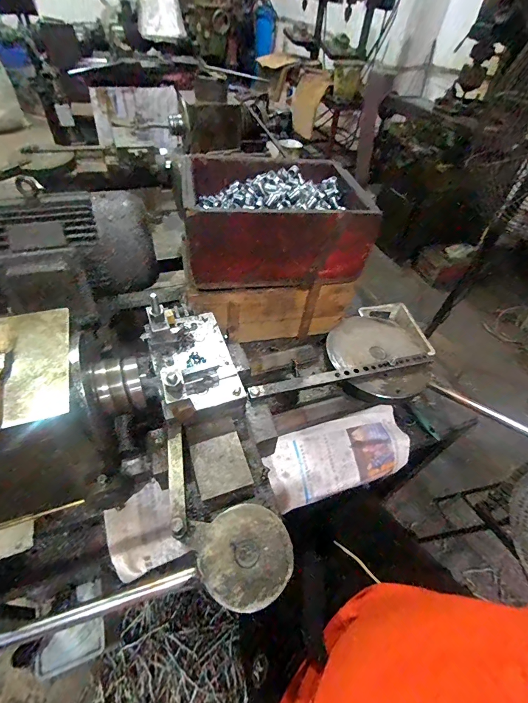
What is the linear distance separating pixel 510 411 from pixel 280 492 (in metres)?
1.68

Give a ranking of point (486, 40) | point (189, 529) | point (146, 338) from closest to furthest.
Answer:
point (189, 529), point (146, 338), point (486, 40)

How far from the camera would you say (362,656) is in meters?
0.38

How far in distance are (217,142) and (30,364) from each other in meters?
1.11

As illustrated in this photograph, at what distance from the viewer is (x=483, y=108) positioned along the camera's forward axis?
6.516 ft

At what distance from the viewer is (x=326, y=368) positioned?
2.008 feet

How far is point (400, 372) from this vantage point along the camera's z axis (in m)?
0.58

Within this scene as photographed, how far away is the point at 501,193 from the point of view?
2.18m

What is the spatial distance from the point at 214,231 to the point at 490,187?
8.050ft

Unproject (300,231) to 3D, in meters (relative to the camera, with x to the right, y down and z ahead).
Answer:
(0.065, -0.214, 0.592)

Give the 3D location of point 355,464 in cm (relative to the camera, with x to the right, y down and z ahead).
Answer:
(16.7, 20.5, 60.2)

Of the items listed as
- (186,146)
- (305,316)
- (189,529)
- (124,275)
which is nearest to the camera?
(189,529)

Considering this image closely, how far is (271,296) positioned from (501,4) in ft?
6.36

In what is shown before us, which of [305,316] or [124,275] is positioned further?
[305,316]

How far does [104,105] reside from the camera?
2.24 meters

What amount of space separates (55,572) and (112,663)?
0.63m

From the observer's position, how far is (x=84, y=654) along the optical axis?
1.533ft

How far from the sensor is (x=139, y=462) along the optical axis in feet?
1.50

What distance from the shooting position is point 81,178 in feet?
3.70

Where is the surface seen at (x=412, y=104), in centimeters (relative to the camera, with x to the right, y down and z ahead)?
(97.3, -161.4, 216.8)

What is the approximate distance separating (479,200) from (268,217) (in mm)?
2481

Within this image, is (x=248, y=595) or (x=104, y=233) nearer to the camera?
(x=248, y=595)

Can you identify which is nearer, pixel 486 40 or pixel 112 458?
pixel 112 458
